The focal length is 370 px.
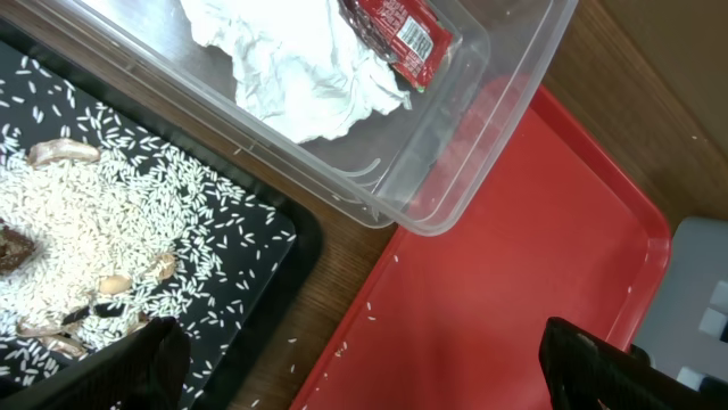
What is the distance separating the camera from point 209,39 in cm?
22.1

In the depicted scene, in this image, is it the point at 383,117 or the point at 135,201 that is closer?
the point at 135,201

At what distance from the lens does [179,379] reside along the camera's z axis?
93 millimetres

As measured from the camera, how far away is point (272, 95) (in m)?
0.238

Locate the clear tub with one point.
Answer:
(456, 171)

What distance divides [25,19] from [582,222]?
1.491ft

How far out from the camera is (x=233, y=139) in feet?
0.808

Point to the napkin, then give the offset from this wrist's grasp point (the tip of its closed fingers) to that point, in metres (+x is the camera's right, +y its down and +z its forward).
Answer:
[303,79], offset (-0.040, -0.118, 0.150)

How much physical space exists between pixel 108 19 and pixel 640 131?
1.583 feet

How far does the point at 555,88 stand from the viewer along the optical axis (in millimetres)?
346

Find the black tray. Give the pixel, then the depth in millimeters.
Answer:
[267,268], 261 millimeters

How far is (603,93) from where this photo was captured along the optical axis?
1.211 ft

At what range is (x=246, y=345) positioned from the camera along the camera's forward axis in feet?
0.848

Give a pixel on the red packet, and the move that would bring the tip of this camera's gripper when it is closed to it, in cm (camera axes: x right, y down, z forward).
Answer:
(397,27), offset (2.4, -16.1, 16.7)

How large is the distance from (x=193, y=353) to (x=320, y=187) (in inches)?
5.58

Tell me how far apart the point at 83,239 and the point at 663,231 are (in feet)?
1.706

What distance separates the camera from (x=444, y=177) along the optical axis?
0.220 metres

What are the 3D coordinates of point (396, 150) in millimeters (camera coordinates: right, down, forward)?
(24, -42, 284)

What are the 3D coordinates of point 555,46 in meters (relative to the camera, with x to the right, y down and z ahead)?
(0.108, -0.090, 0.207)

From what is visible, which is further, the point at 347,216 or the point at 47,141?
the point at 347,216
